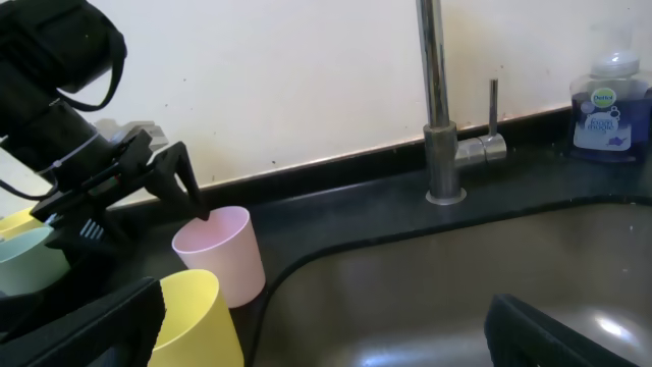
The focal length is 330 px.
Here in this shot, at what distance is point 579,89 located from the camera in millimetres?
454

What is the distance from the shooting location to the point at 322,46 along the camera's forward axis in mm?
454

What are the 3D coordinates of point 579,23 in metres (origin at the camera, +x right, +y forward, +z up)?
(0.346, 0.450, 0.221)

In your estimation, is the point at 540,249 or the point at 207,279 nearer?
the point at 207,279

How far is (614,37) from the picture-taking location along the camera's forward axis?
18.00 inches

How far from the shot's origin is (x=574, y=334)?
0.241 ft

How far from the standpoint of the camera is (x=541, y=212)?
367 millimetres

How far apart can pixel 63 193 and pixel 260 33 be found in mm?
303

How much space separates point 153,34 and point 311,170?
0.941ft

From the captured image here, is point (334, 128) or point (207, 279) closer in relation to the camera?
point (207, 279)

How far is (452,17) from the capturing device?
1.468 feet

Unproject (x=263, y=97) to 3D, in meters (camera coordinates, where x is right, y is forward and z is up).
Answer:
(-0.088, 0.482, 0.129)

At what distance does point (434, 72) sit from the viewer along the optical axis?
1.231 ft

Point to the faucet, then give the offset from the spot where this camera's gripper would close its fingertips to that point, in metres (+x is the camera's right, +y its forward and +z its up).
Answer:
[436, 102], offset (0.131, 0.292, 0.133)

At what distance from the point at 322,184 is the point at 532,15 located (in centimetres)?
37.1

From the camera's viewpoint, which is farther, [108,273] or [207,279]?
[108,273]

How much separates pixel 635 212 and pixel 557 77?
0.231 meters

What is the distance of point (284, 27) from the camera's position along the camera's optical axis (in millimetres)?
445
